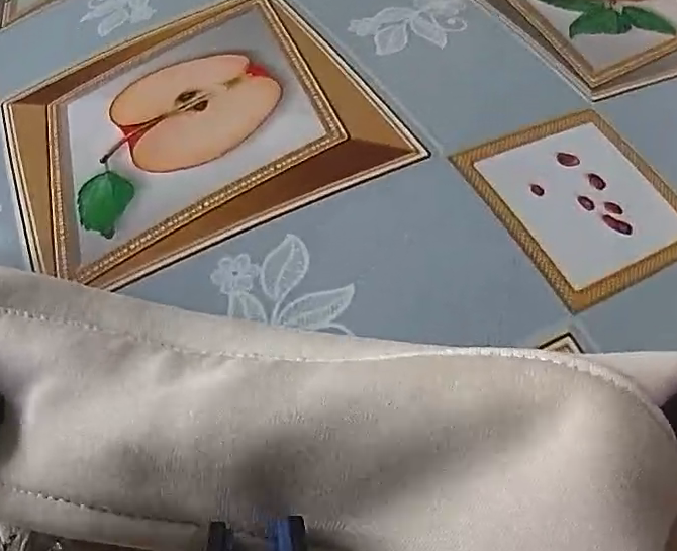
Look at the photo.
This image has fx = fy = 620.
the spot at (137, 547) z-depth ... 120 mm.
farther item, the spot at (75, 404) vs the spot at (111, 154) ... The spot at (111, 154).
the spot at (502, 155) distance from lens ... 205 mm.
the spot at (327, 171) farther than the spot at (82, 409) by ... 72 mm.
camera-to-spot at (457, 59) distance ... 236 mm.
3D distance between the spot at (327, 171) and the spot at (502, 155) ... 59 mm.
